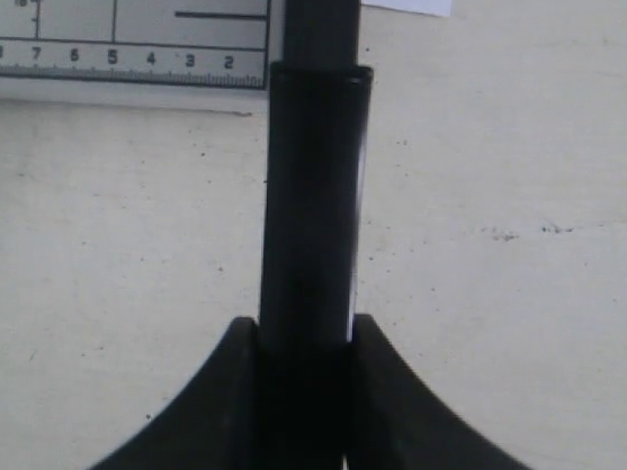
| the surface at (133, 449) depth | 7 centimeters |
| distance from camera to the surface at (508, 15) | 17 centimeters |
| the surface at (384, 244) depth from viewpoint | 18 centimeters |
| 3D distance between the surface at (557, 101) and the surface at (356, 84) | 11 centimeters |
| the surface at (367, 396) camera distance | 9 centimeters |
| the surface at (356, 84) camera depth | 9 centimeters |
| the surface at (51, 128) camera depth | 18 centimeters |
